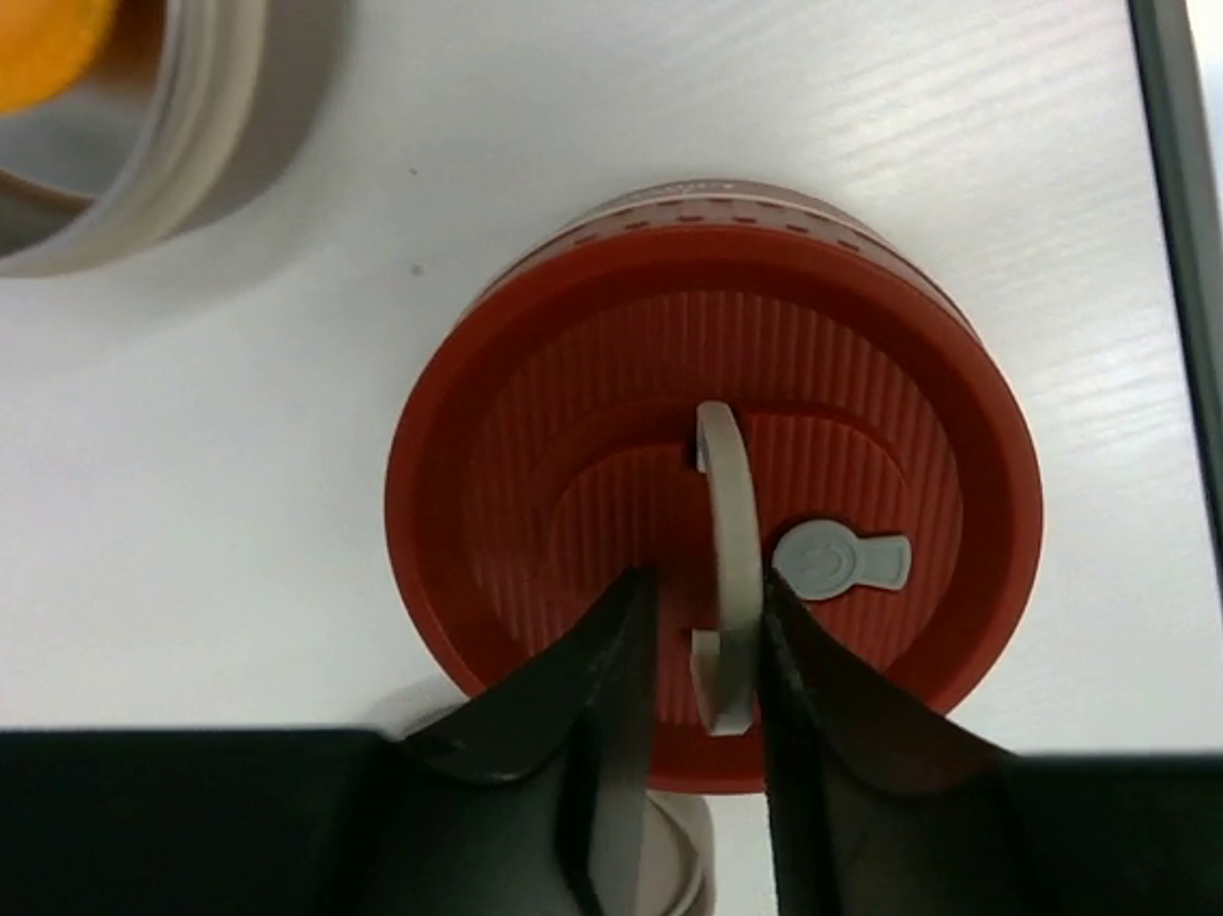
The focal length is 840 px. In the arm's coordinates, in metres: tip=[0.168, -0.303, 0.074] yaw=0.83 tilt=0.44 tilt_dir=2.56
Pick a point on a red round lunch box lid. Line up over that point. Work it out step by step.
Red round lunch box lid: pixel (542, 471)
Spot straight below the gripper: (700, 585)
Gap right in the image ≈ -0.028 m
Gap up in the image ≈ 0.020 m
Image right, in the arm's axes = (cos(yaw), sin(yaw)) = (cos(0.83), sin(0.83)) = (0.675, 0.738)
Image up, in the arm's axes = (-sin(yaw), cos(yaw)) = (-0.738, 0.675)
Move = gap right * image right + gap up * image up = -0.028 * (0.675, 0.738) + 0.020 * (-0.738, 0.675) = (-0.034, -0.007) m
New position = tip + move = (0.168, -0.303) + (-0.034, -0.007) = (0.134, -0.310) m
Distance to move = sqrt((-0.034)^2 + (-0.007)^2) = 0.035 m
Lined up already (within 0.02 m)? 0.035 >= 0.02, so no
